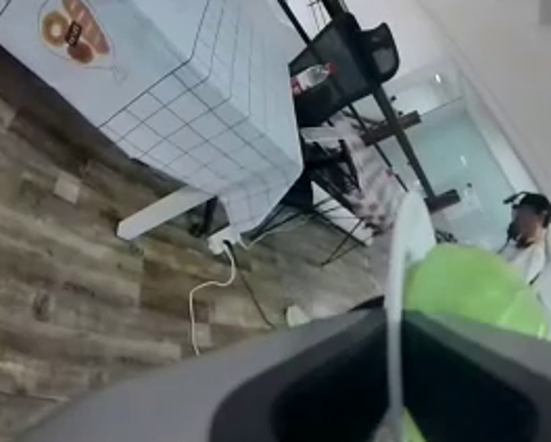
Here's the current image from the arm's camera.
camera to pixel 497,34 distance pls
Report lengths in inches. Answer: Looks like 125.5 inches.
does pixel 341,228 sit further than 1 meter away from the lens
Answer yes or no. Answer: yes
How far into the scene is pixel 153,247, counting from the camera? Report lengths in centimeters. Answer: About 128.9 centimeters.
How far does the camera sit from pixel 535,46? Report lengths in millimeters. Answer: That's 2789 millimeters.
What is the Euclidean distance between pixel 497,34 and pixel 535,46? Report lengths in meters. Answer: Roughly 0.623 meters.
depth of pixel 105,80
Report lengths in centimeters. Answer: Roughly 56.8 centimeters.
